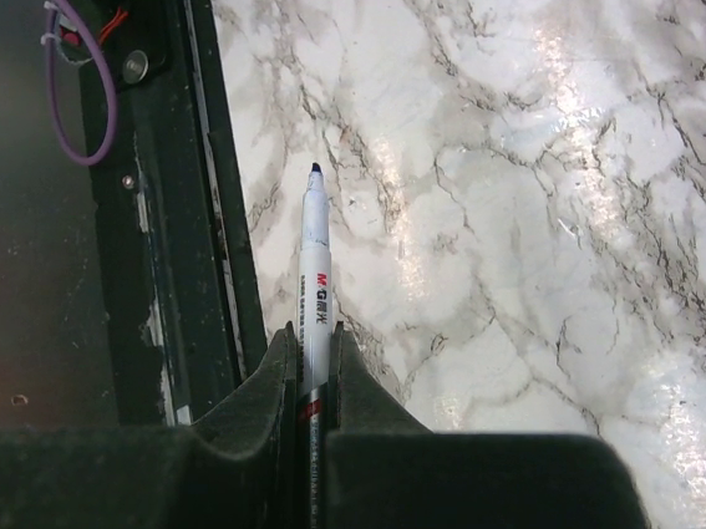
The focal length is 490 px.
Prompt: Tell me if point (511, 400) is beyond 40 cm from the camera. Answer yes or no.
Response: no

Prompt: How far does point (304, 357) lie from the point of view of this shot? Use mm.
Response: The z-distance from the camera to point (304, 357) is 116 mm.

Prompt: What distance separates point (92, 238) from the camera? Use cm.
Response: Seen from the camera, point (92, 238) lies at a depth of 43.6 cm.

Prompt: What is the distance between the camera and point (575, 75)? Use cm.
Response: In this image, the depth of point (575, 75) is roughly 28.4 cm.

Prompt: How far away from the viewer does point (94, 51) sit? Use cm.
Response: The camera is separated from point (94, 51) by 43.8 cm.

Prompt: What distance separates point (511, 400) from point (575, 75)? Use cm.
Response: Point (575, 75) lies at a distance from point (511, 400) of about 19.0 cm.

